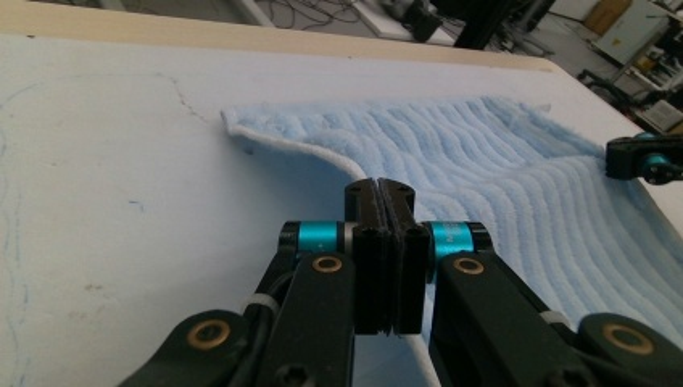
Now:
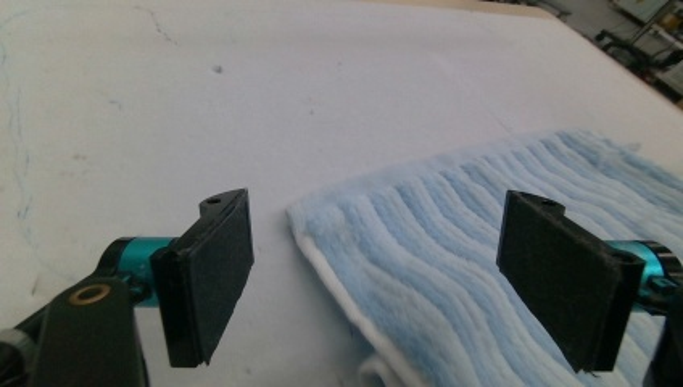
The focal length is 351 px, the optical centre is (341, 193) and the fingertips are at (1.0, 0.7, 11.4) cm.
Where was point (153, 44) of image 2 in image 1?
[176, 120]
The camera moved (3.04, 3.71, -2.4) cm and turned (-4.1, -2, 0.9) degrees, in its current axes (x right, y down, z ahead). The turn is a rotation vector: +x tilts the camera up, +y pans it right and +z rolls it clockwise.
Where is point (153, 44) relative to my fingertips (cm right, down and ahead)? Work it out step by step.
Same point in image 1: (176, 120)
Lens distortion: small
With the camera's turn undone = (176, 120) rotated by (4.1, 2, -0.9) degrees = (187, 97)
Disparity in y = 97 - 44 = 53 px
Pixels from centre = 97 - 193 = -96 px
Depth = (focal length * move down - pixels from centre * move ahead) / disparity = (351 * 3.71 - (-96) * (-2.4)) / 53 = (1302.21 - 230.4) / 53 = 1071.81 / 53 = 20.2 cm
Right of the camera = (x - centre x) * depth / focal length = (153 - 341) * 20.2 / 351 = -10.8 cm
Down from the camera = (y - centre y) * depth / focal length = (44 - 193) * 20.2 / 351 = -8.6 cm
Offset = (right, down, depth) - fingertips = (-10.8, -8.6, 20.2) - (1.0, 0.7, 11.4) = (-11.8, -9.3, 8.8) cm
Is that point where the fingertips would close? no
